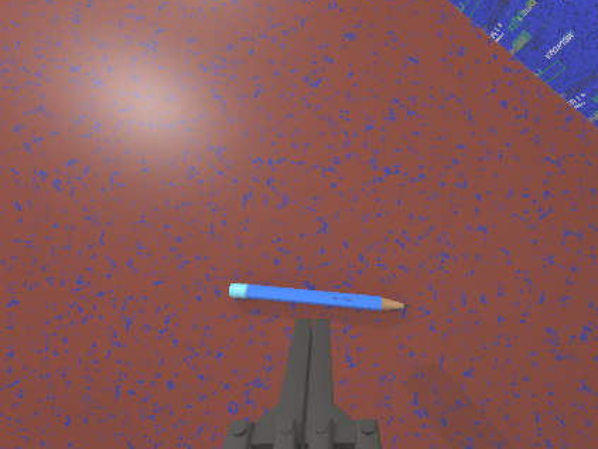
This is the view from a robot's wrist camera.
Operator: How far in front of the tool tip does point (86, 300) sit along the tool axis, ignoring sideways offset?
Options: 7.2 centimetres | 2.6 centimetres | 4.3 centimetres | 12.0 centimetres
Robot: 7.2 centimetres
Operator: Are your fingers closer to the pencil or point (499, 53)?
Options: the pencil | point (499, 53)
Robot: the pencil
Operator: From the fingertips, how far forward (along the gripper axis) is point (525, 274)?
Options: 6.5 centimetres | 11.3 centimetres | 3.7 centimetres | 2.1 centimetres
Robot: 6.5 centimetres
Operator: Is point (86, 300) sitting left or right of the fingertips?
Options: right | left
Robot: left
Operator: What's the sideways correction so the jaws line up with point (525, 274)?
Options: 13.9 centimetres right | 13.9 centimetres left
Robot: 13.9 centimetres right
